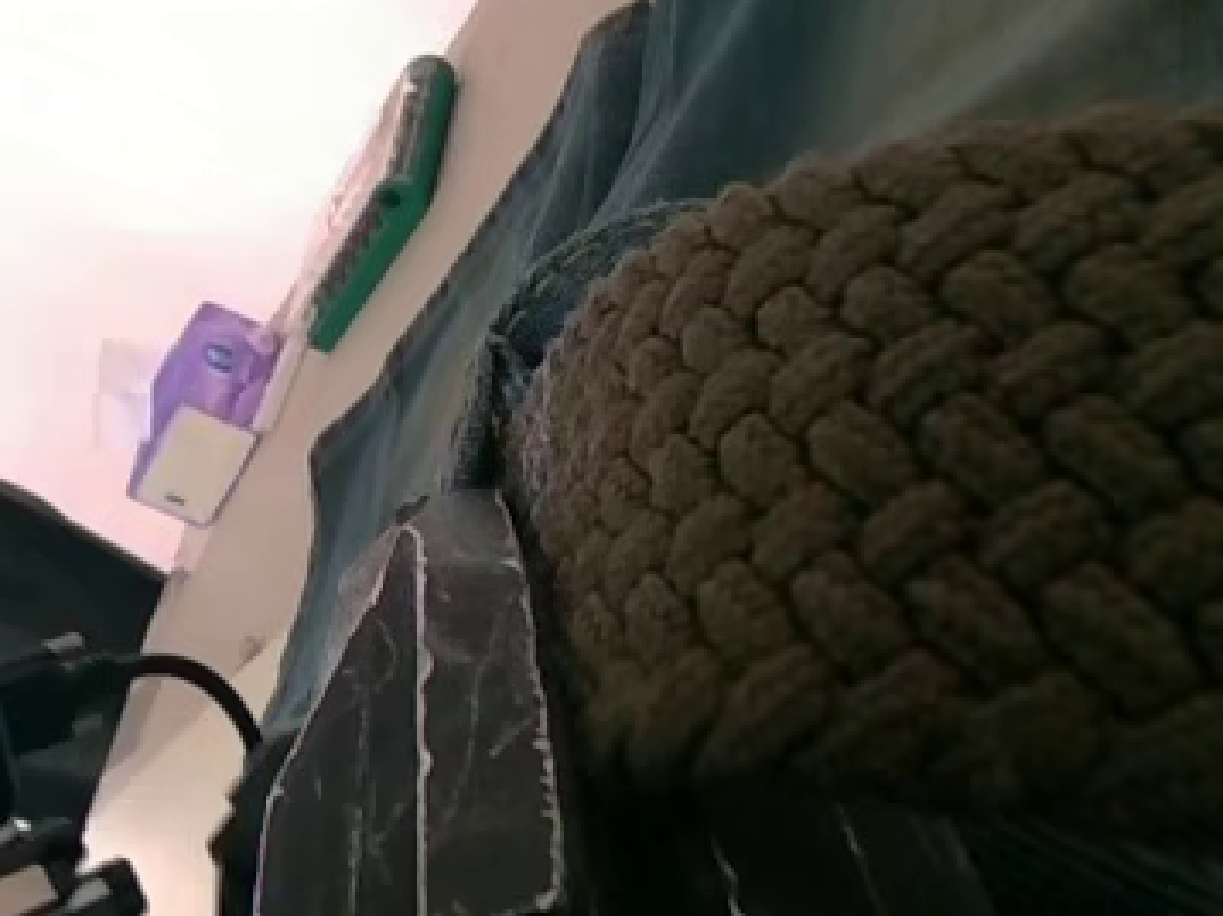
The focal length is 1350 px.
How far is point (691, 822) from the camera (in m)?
0.063
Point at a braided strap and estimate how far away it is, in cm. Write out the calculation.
Location: (1077, 476)
Edges: (1028, 131), (1028, 811)
Size in pixels = 811 - 131 = 680 px
Actual size ~ 3.2 cm
Distance = focal length * actual size / size in pixels = 1350 * 3.2 / 680 = 6.4 cm
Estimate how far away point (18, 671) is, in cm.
28.1
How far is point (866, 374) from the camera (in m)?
0.063
